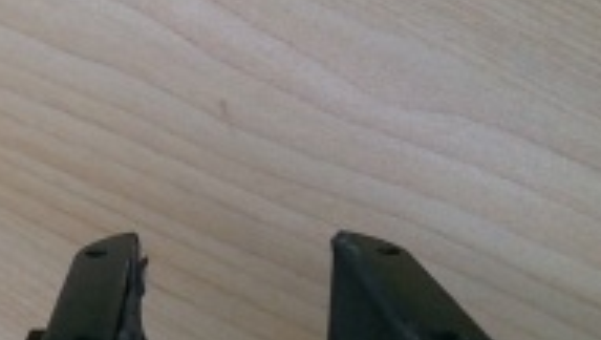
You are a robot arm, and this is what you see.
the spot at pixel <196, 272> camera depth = 162 millimeters
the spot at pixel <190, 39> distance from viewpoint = 176 millimeters
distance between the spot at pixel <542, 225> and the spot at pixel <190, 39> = 97 millimeters
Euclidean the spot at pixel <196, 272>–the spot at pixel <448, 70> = 80 millimeters
